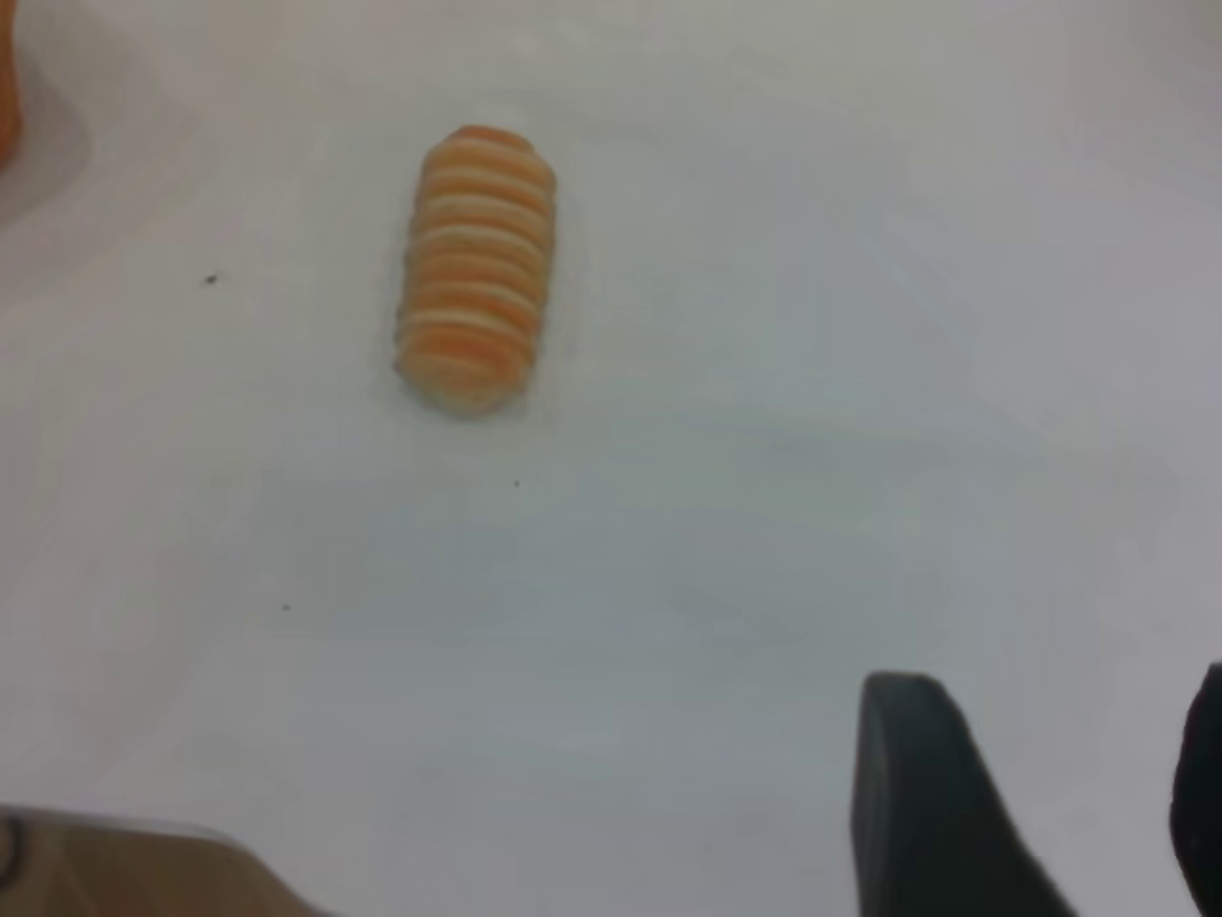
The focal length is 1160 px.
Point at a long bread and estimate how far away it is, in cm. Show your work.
Pixel: (474, 268)
Edge pixels: (406, 260), (549, 281)
Span in pixels = sqrt((549 - 406)^2 + (281 - 260)^2) = 145 px
Physical span: about 6.3 cm
Distance = focal length * physical span / span in pixels = 1160 * 6.3 / 145 = 50.4 cm
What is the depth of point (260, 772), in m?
0.42
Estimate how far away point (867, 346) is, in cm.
52.6
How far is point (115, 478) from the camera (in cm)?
48.5
